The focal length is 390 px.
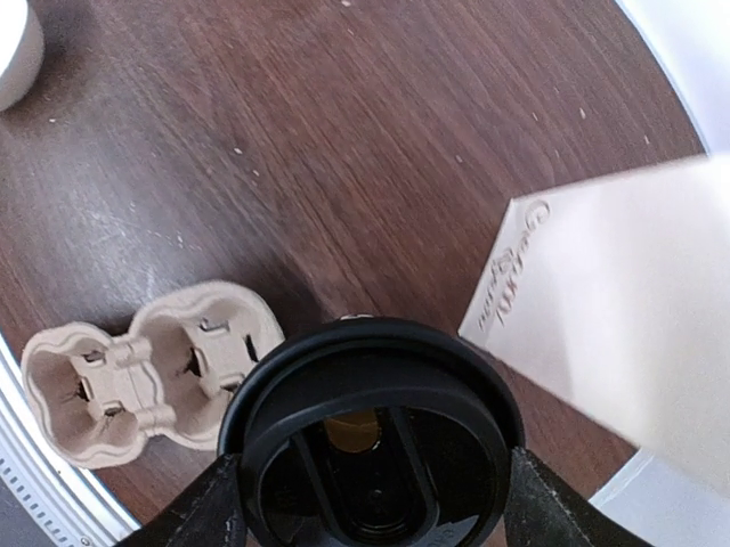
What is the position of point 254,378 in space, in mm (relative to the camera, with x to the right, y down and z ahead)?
(-30, 28, 94)

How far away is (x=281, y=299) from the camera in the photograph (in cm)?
26.4

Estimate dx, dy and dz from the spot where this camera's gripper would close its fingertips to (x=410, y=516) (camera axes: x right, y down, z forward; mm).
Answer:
(9, 13, -1)

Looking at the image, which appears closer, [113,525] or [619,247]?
[619,247]

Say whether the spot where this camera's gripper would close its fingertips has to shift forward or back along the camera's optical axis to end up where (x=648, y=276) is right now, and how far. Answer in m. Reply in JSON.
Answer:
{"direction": "forward", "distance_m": 0.031}

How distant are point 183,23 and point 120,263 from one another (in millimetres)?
201

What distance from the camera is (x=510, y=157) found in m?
0.283

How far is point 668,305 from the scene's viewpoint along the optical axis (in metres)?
0.108

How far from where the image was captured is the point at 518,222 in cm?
25.4

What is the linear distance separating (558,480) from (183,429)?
0.230m

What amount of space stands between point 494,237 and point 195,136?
236mm

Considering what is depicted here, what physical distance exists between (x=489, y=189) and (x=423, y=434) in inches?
8.98

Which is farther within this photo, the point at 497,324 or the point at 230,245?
the point at 230,245

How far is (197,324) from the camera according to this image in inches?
9.81

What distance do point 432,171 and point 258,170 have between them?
12.6 centimetres

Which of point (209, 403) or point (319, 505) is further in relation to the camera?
point (209, 403)

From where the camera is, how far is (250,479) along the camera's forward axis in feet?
0.271

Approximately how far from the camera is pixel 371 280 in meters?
0.272

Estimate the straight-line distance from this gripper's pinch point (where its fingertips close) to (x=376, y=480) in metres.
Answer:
0.004

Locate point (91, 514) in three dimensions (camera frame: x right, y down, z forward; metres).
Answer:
(-0.259, 0.226, 0.244)

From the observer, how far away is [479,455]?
3.52 inches

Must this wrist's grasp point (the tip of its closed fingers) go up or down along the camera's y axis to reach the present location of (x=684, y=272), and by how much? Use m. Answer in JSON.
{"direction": "up", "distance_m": 0.054}

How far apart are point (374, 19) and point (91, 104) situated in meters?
0.242

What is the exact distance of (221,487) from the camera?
0.077 meters

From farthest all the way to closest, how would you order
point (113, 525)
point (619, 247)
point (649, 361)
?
point (113, 525) > point (619, 247) > point (649, 361)

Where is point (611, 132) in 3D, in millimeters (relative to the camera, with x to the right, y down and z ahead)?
(224, -128, 296)

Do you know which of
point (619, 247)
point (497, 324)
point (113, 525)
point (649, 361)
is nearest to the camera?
point (649, 361)
